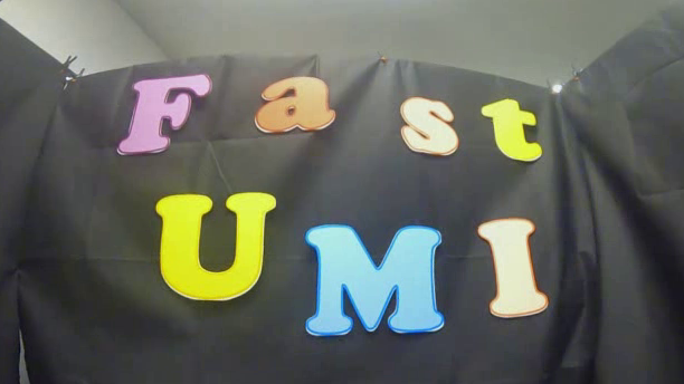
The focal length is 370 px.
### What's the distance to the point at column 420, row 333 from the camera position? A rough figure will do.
From where the picture was taken, the point at column 420, row 333 is about 85 cm away.

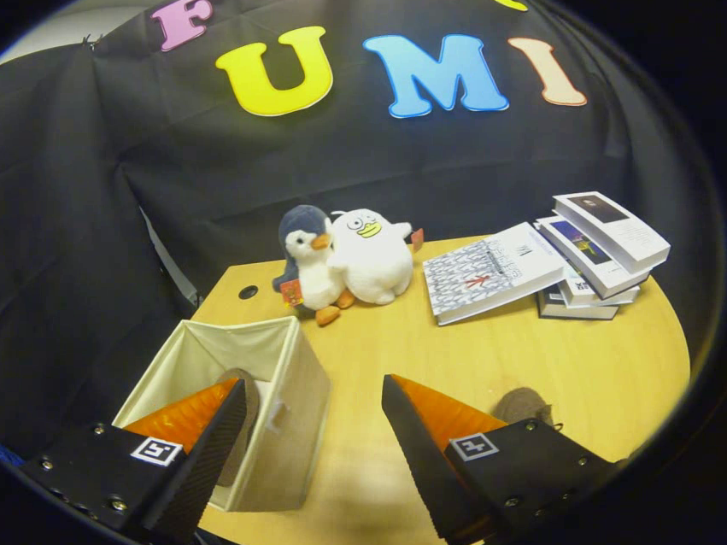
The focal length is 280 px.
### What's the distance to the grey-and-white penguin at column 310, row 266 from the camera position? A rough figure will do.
From where the picture was taken, the grey-and-white penguin at column 310, row 266 is about 49 cm away.

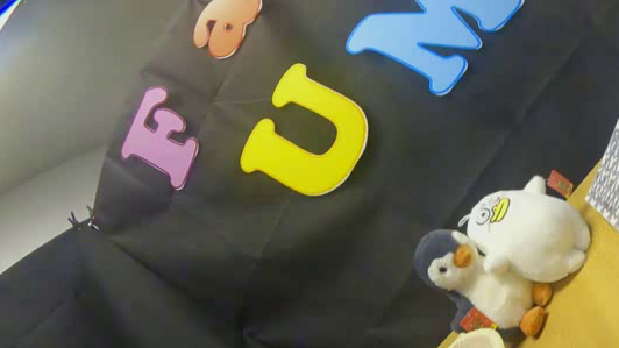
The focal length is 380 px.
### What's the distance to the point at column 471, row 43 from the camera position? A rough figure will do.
From where the picture was taken, the point at column 471, row 43 is about 79 cm away.

